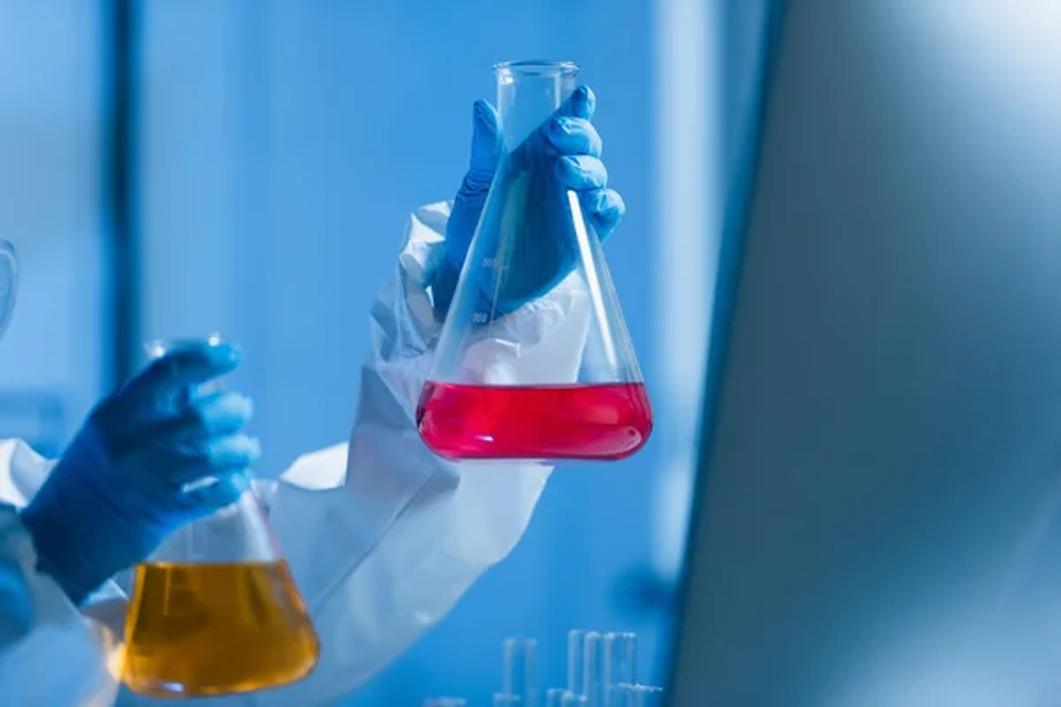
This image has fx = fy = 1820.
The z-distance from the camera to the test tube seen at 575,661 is 41 inches.
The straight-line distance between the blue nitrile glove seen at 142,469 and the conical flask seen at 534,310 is 8 inches.
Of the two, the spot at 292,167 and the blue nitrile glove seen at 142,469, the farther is the spot at 292,167.
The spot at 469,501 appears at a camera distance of 37 inches.
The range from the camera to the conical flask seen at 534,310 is 33 inches.
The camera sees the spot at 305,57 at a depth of 44 inches.
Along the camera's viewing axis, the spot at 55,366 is 45 inches out.
